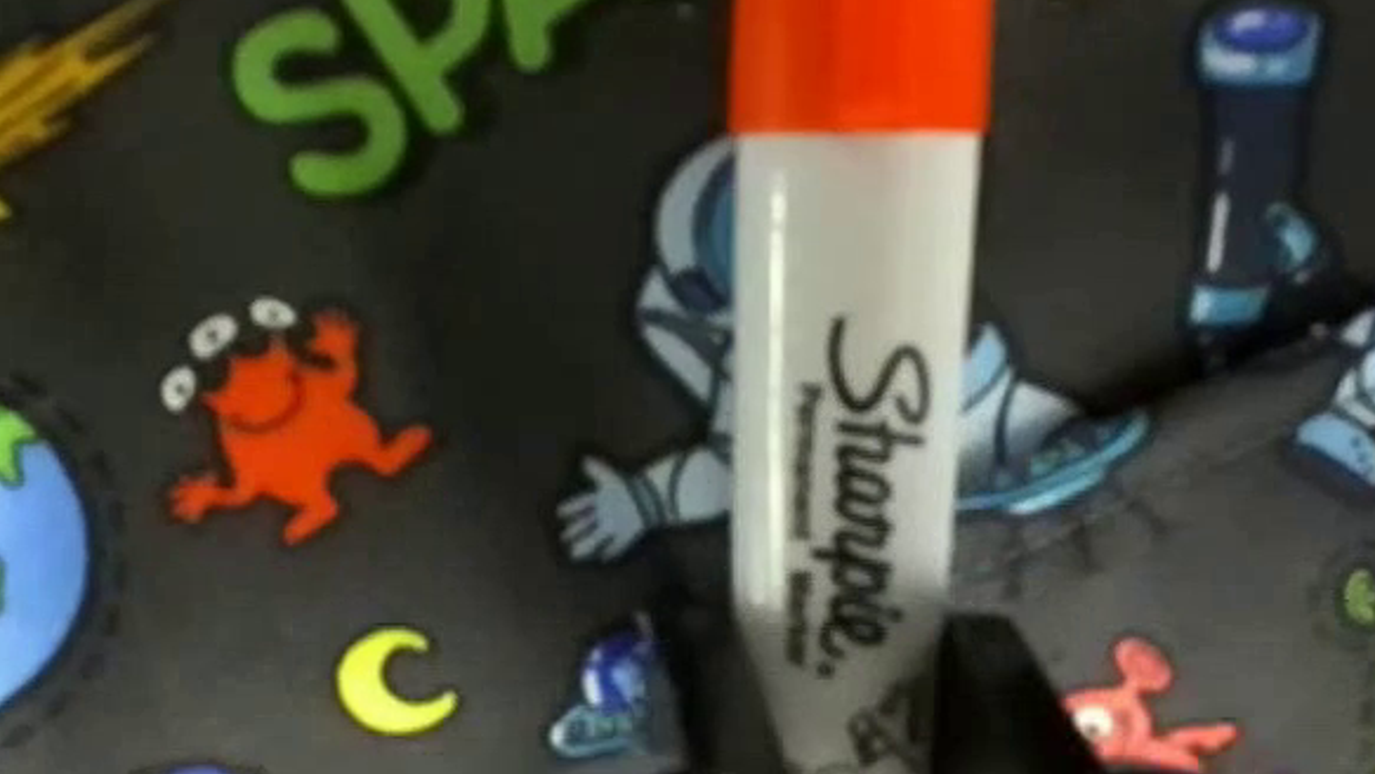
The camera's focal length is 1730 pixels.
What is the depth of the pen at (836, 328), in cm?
15.7
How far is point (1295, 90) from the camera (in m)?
0.18
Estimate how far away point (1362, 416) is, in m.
0.18
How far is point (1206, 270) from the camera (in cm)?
18.0
